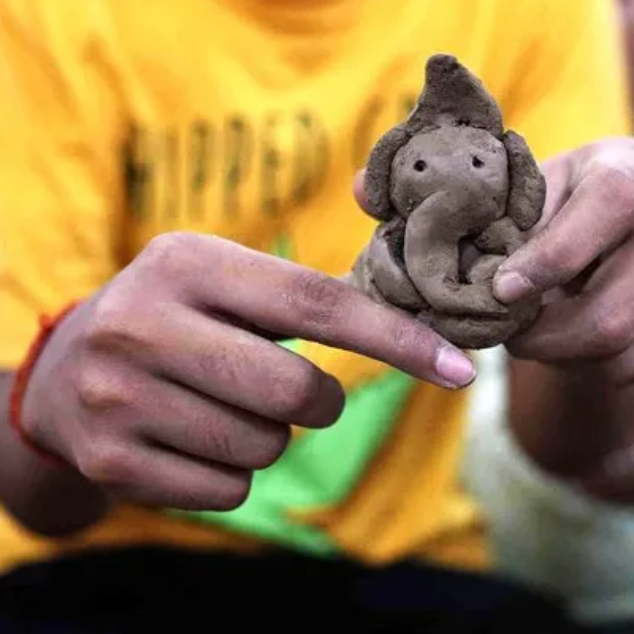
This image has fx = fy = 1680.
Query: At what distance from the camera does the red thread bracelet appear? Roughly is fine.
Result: ~19 inches.
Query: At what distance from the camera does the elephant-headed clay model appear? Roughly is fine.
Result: ~16 inches.
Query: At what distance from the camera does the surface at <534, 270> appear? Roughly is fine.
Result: ~16 inches.
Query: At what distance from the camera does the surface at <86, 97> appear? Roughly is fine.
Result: ~21 inches.
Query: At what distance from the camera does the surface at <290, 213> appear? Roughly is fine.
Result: ~21 inches.
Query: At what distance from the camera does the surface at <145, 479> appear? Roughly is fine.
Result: ~17 inches.
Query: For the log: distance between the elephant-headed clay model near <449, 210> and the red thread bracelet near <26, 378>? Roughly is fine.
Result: ~6 inches.
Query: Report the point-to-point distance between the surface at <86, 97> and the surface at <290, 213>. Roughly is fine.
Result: ~3 inches.
